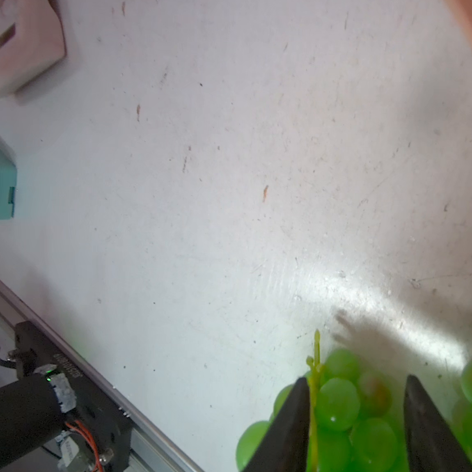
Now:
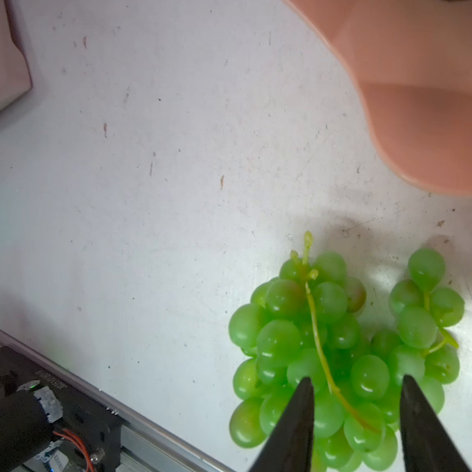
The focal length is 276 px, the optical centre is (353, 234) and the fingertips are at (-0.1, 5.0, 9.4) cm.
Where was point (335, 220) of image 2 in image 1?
[404, 264]
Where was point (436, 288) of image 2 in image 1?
out of view
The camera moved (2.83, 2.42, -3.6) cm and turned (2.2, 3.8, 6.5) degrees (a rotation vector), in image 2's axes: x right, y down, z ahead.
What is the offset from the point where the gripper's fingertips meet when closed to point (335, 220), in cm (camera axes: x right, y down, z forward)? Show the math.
Same point in image 1: (404, 264)
Lens distortion: small
Corrected for the turn = (404, 264) rotated by (-2.2, -3.8, -6.5) degrees = (389, 269)
Parallax in x = 389 − 335 = 54 px
Pixels from centre = 389 − 353 = 36 px
Depth = (focal length × move right − pixels from centre × move ahead) / parallax = (276 × 2.83 − 36 × (-3.6)) / 54 = (781.08 − (-129.6)) / 54 = 910.68 / 54 = 16.9 cm
Right of the camera = (x − centre x) × depth / focal length = (335 − 353) × 16.9 / 276 = -1.1 cm
Down from the camera = (y − centre y) × depth / focal length = (220 − 234) × 16.9 / 276 = -0.9 cm
From the fingertips = (right, down, depth) − fingertips = (-1.1, -0.9, 16.9) − (-0.1, 5.0, 9.4) = (-1.0, -5.9, 7.5) cm
Between the fingers? no
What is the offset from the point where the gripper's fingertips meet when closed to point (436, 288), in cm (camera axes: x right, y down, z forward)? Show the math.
Same point in image 1: out of view, so can't triangulate
Estimated depth ≈ 14.5 cm
Right of the camera = (x − centre x) × depth / focal length = (436 − 353) × 14.5 / 276 = 4.4 cm
Down from the camera = (y − centre y) × depth / focal length = (288 − 234) × 14.5 / 276 = 2.8 cm
From the fingertips = (right, down, depth) − fingertips = (4.4, 2.8, 14.5) − (-0.1, 5.0, 9.4) = (4.5, -2.2, 5.1) cm
Between the fingers? no
